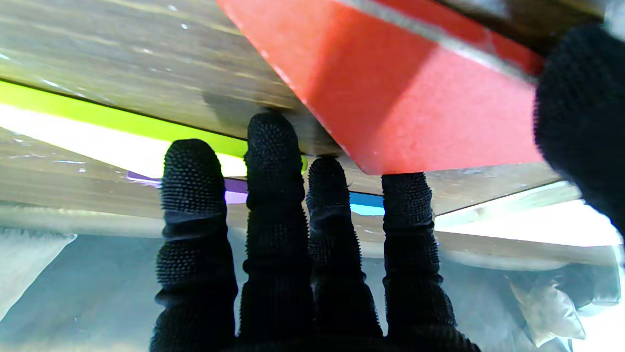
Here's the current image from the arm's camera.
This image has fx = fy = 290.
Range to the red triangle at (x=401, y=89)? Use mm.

Around 72mm.

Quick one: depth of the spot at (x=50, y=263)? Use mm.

I'd say 416mm.

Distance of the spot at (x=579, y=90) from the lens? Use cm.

It's 4.4cm away.

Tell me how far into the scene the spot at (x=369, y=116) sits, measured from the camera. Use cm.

Depth: 8.5cm.

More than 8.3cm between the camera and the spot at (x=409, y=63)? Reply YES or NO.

NO.

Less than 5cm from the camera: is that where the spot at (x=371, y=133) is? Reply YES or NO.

NO.

